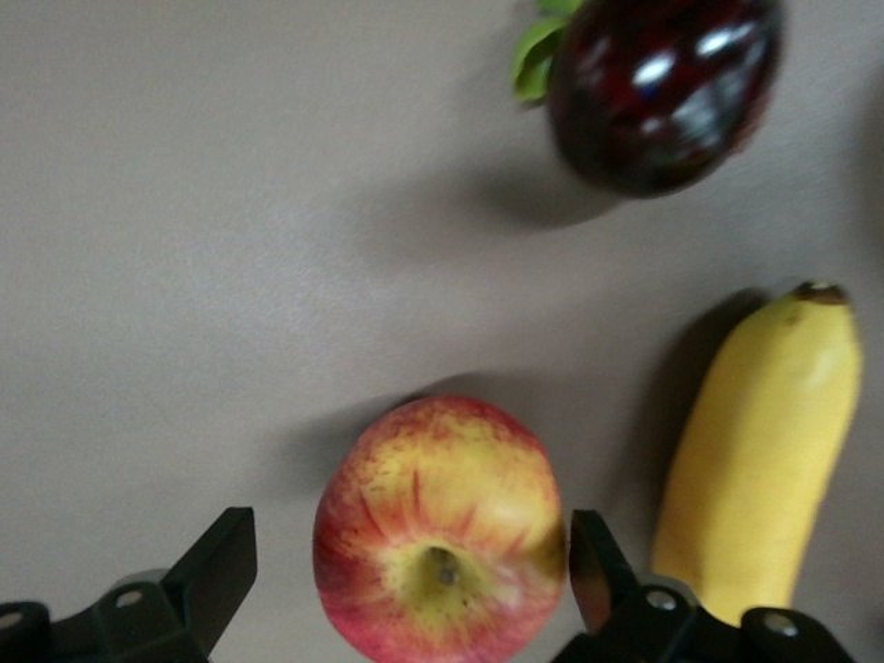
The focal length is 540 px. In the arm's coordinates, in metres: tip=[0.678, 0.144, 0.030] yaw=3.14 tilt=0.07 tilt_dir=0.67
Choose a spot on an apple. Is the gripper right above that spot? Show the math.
Apple: pixel (439, 525)
Where the gripper would land: (412, 539)
Error right in the image: about 0.012 m
Error up in the image: about 0.022 m
Image right, in the arm's axes = (cos(yaw), sin(yaw)) = (cos(3.14), sin(3.14)) = (-1.000, 0.002)
Image up, in the arm's axes = (-sin(yaw), cos(yaw)) = (-0.002, -1.000)
Move = error right * image right + error up * image up = 0.012 * (-1.000, 0.002) + 0.022 * (-0.002, -1.000) = (-0.012, -0.022) m
Target = tip + move = (0.678, 0.144) + (-0.012, -0.022) = (0.666, 0.122) m
Length of the move = sqrt((-0.012)^2 + (-0.022)^2) = 0.025 m
Lined up (within 0.02 m)? 0.025 >= 0.02, so no
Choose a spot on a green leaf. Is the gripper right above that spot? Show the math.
Green leaf: pixel (535, 49)
Where the gripper would land: (412, 539)
Error right in the image: about 0.038 m
Error up in the image: about 0.140 m
Image right, in the arm's axes = (cos(yaw), sin(yaw)) = (cos(3.14), sin(3.14)) = (-1.000, 0.002)
Image up, in the arm's axes = (-sin(yaw), cos(yaw)) = (-0.002, -1.000)
Move = error right * image right + error up * image up = 0.038 * (-1.000, 0.002) + 0.140 * (-0.002, -1.000) = (-0.038, -0.140) m
Target = tip + move = (0.678, 0.144) + (-0.038, -0.140) = (0.640, 0.004) m
Length of the move = sqrt((-0.038)^2 + (-0.140)^2) = 0.145 m
Lined up (within 0.02 m)? 0.145 >= 0.02, so no
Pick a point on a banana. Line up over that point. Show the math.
Banana: pixel (771, 415)
Where the gripper would land: (412, 539)
Error right in the image: about 0.105 m
Error up in the image: about 0.039 m
Image right, in the arm's axes = (cos(yaw), sin(yaw)) = (cos(3.14), sin(3.14)) = (-1.000, 0.002)
Image up, in the arm's axes = (-sin(yaw), cos(yaw)) = (-0.002, -1.000)
Move = error right * image right + error up * image up = 0.105 * (-1.000, 0.002) + 0.039 * (-0.002, -1.000) = (-0.105, -0.039) m
Target = tip + move = (0.678, 0.144) + (-0.105, -0.039) = (0.573, 0.105) m
Length of the move = sqrt((-0.105)^2 + (-0.039)^2) = 0.112 m
Lined up to begin with (within 0.02 m)? 0.112 >= 0.02, so no
